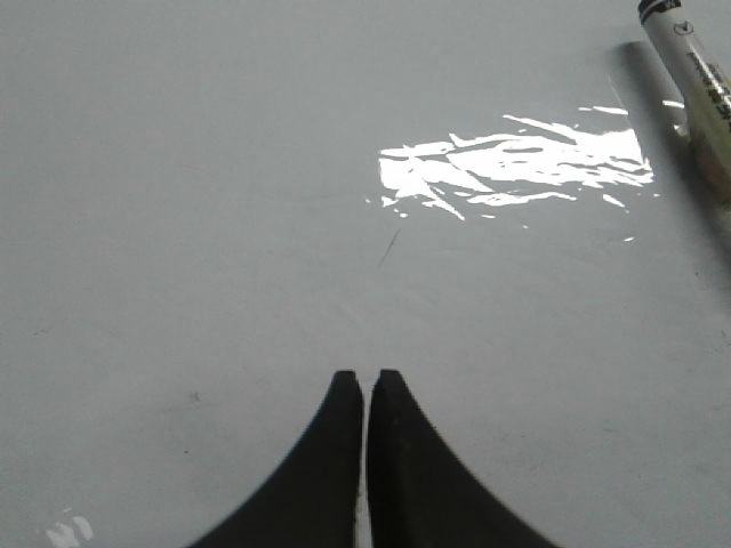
1. From the camera, how far is the short thin dark stroke at (390, 246)?
214 mm
2. What is the distance between the spot at (303, 109) and the short thin dark stroke at (390, 246), measured point to point?
70 mm
3. Which sits in front relative to the camera, the spot at (243, 407) or the spot at (621, 24)?
The spot at (243, 407)
